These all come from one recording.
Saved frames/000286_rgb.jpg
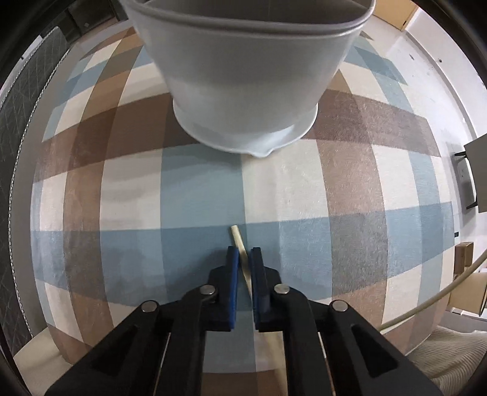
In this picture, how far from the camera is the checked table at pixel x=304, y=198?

about 134 millimetres

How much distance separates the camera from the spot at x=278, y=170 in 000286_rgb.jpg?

about 136 millimetres

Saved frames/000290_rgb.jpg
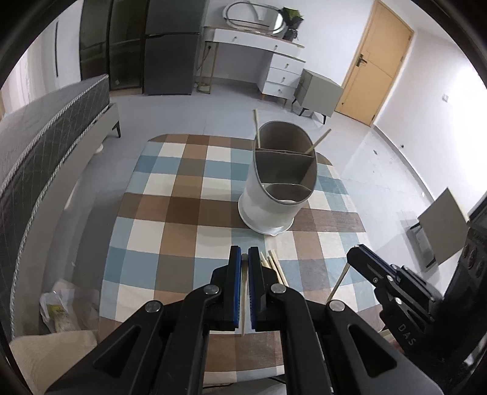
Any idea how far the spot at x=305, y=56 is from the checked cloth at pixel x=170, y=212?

about 2389 millimetres

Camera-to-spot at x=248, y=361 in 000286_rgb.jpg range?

about 115 millimetres

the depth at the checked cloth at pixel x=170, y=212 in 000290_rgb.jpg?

about 344 millimetres

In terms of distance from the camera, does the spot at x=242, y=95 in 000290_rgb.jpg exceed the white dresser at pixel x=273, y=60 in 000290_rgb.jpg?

yes

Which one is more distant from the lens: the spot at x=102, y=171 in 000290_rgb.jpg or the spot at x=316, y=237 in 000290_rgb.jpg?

the spot at x=102, y=171 in 000290_rgb.jpg

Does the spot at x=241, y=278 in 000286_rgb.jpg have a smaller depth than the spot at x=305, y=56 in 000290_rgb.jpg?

yes

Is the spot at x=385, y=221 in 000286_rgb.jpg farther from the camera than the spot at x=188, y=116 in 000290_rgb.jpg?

no

